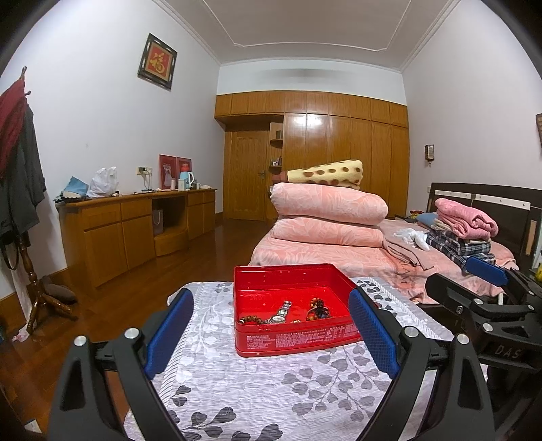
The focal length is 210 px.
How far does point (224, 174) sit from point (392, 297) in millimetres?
4103

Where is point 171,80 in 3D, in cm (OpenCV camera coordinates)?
(-133.8, -202.2, 202.6)

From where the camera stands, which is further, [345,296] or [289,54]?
[289,54]

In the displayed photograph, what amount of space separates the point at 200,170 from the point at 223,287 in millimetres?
3160

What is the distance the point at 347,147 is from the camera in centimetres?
314.6

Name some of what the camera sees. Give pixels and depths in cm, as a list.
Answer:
- red tin [291,339]: 28.7 cm

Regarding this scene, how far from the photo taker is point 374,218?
1031 mm

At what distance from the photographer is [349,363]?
0.874 ft

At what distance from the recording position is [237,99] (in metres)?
3.273

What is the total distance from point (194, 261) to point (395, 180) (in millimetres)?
3348

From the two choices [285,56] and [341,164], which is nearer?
[341,164]

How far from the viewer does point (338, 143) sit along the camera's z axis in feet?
10.360

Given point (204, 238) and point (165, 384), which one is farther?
point (204, 238)

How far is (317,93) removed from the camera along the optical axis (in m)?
3.017

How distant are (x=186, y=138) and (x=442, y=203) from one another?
10.358ft

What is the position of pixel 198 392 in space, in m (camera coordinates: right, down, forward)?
(-0.096, 0.214, 0.202)

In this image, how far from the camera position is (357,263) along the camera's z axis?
2.930ft

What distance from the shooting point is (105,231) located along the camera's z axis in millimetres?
1152
